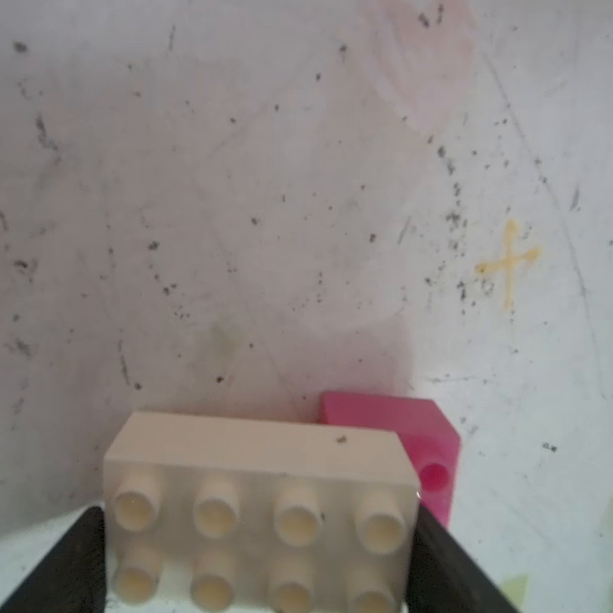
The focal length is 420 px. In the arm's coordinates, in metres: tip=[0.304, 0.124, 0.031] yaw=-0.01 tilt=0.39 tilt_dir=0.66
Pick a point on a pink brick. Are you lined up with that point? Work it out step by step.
Pink brick: pixel (415, 436)
Where the gripper would land: (257, 523)
Error right in the picture: about 0.043 m
Error up in the picture: about 0.010 m
Picture right, in the arm's axes = (cos(yaw), sin(yaw)) = (cos(-0.01), sin(-0.01)) = (1.000, -0.010)
Picture up, in the arm's axes = (-sin(yaw), cos(yaw)) = (0.010, 1.000)
Move = error right * picture right + error up * picture up = 0.043 * (1.000, -0.010) + 0.010 * (0.010, 1.000) = (0.043, 0.010) m
Target = tip + move = (0.304, 0.124) + (0.043, 0.010) = (0.347, 0.134) m
Distance to move = sqrt(0.043^2 + 0.010^2) = 0.044 m
Lined up (within 0.02 m)? 0.044 >= 0.02, so no
